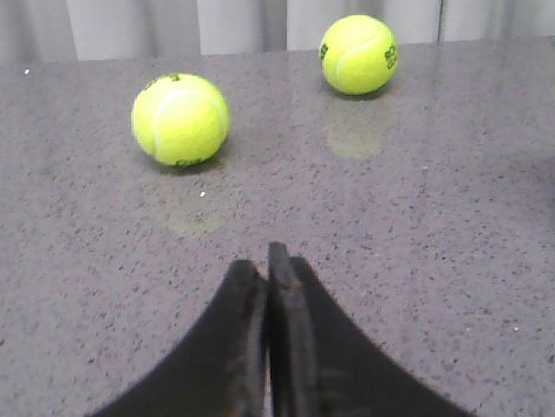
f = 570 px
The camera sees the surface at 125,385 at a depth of 262mm.
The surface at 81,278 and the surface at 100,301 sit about 24mm from each other.
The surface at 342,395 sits 72mm from the camera.
